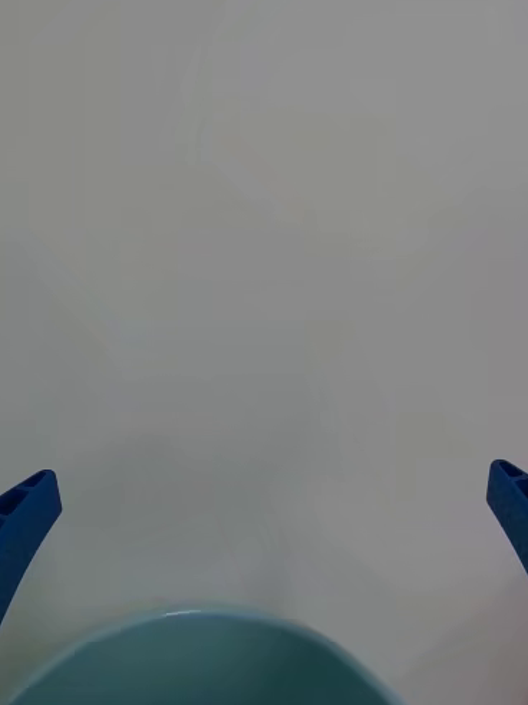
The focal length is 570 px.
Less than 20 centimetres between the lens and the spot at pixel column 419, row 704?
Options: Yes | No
No
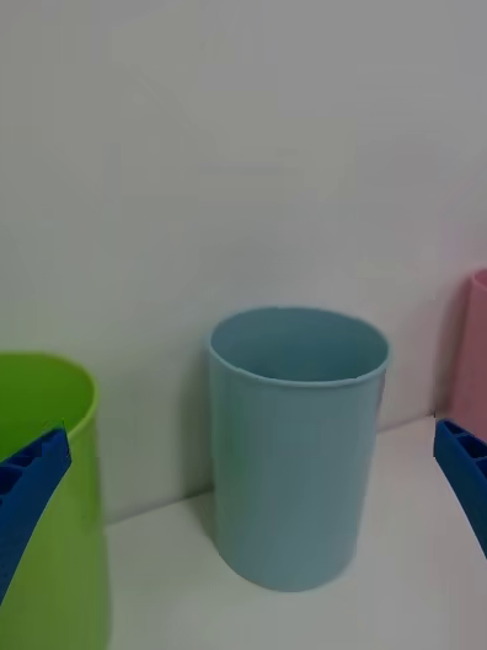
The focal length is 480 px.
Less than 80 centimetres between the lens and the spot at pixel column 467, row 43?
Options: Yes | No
Yes
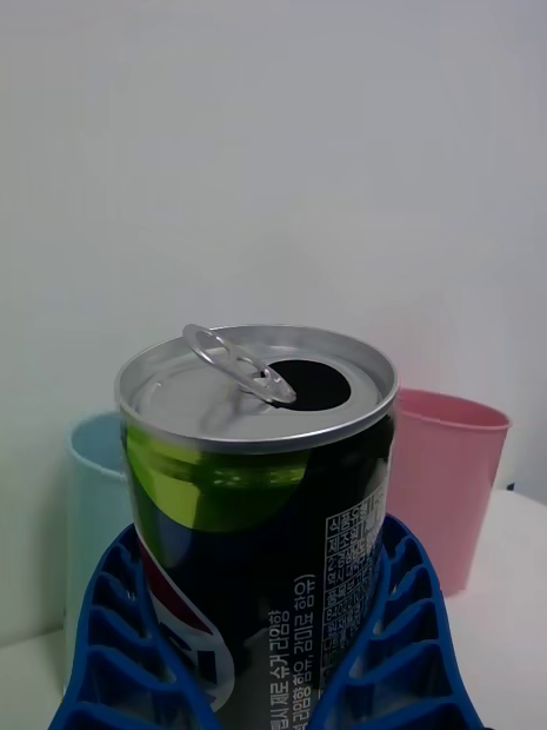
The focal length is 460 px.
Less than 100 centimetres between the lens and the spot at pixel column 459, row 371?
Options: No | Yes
Yes
